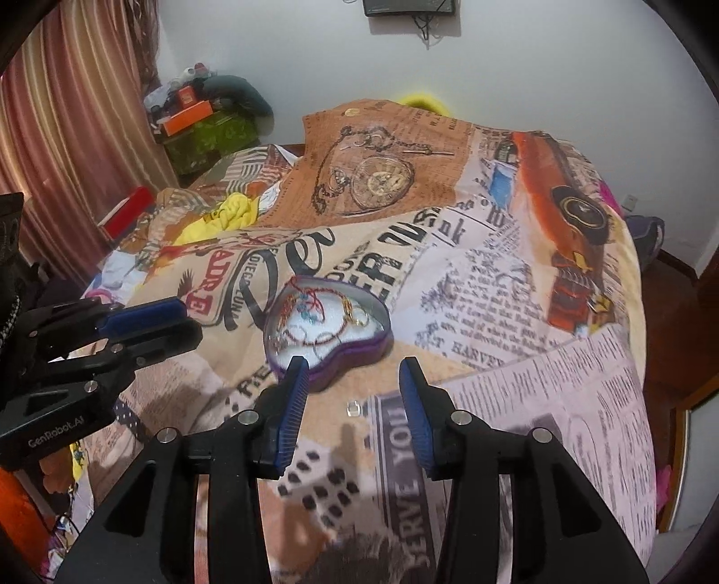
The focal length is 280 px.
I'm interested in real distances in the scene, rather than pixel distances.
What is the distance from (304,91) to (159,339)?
5.231 feet

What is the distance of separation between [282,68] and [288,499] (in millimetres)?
1722

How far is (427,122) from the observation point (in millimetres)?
579

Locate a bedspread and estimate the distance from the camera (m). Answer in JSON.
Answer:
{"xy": [517, 315], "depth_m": 0.224}

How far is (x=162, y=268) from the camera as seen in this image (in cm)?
34.9

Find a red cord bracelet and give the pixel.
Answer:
(310, 306)

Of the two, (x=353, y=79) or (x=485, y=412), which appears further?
(x=353, y=79)

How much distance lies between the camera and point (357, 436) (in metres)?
0.180

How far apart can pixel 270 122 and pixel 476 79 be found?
121.9 cm

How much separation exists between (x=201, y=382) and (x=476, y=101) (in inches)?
55.58

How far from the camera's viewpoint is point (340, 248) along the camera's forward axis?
0.339m

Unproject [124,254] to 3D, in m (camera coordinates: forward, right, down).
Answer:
(0.666, -0.728, -0.139)

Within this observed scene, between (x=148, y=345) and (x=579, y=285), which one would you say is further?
(x=579, y=285)

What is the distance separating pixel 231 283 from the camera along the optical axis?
0.302m

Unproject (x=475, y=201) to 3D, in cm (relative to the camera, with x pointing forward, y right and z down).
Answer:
(37.5, 18.9, -14.5)

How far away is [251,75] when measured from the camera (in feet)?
3.852

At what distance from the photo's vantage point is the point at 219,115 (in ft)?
3.865

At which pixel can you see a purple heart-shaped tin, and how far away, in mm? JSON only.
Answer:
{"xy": [328, 333], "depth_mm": 215}

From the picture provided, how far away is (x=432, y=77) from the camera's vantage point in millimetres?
939

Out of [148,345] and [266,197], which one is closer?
[148,345]
